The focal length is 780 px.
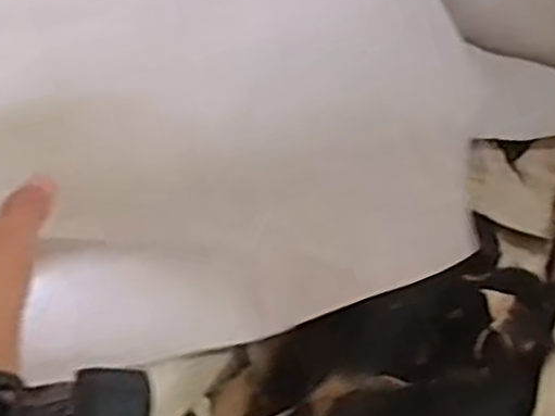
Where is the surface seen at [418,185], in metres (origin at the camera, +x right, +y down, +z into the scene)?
(0.093, -0.015, 0.509)

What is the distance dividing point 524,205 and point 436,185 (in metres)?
0.127

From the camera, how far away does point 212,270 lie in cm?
49.7

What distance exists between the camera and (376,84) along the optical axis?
0.551 meters

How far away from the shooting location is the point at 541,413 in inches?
17.02

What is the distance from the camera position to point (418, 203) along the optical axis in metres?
0.497

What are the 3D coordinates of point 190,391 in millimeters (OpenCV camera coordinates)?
(-48, 108, 487)

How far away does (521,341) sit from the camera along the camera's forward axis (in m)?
0.453

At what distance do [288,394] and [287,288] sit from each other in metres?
0.075

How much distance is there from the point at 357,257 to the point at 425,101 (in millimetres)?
136

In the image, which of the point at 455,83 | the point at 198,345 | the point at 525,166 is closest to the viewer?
the point at 198,345

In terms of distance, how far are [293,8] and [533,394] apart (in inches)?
11.98

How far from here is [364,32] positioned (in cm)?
55.8

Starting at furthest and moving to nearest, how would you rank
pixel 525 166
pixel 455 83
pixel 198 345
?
1. pixel 525 166
2. pixel 455 83
3. pixel 198 345

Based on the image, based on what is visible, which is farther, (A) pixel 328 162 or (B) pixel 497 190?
(B) pixel 497 190

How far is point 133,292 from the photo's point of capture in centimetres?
49.6

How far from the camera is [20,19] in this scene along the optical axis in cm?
51.7

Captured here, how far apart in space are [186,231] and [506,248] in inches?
9.39

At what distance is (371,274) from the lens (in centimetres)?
47.4

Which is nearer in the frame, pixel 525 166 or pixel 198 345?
pixel 198 345

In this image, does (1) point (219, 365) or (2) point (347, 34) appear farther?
(2) point (347, 34)

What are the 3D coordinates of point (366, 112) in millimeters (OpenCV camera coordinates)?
(62, -67, 544)

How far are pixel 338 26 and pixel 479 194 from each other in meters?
0.168
